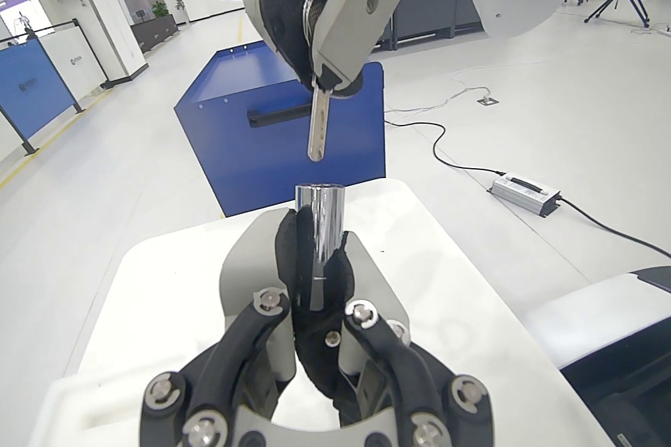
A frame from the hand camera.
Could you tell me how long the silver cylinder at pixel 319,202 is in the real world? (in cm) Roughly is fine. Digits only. 5
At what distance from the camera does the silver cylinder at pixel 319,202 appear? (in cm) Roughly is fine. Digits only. 12
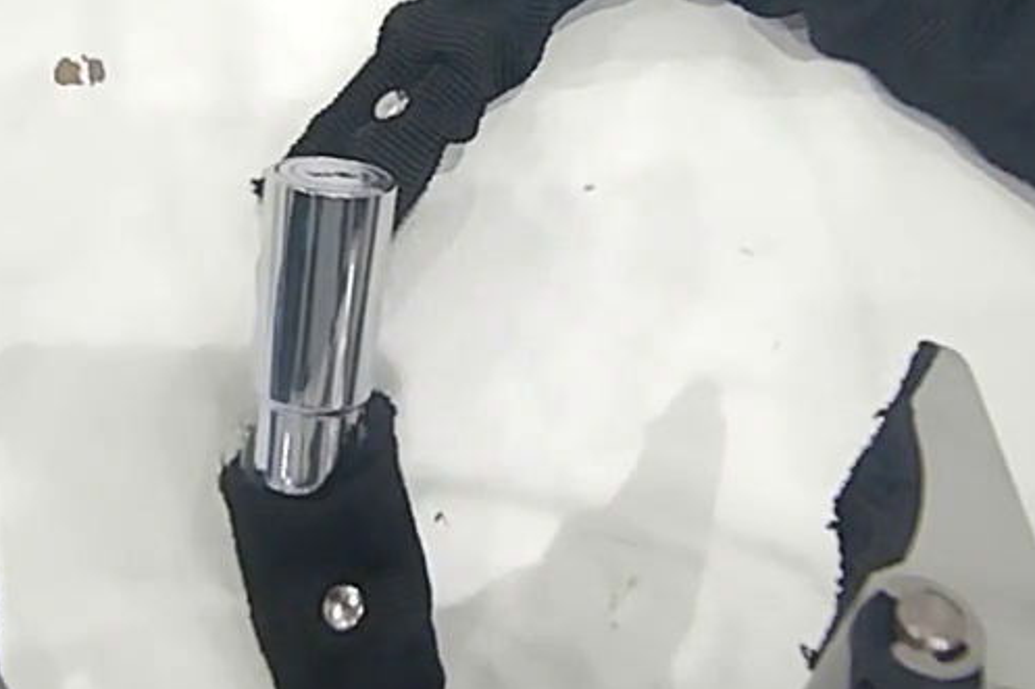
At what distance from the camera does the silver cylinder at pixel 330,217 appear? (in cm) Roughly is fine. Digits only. 14
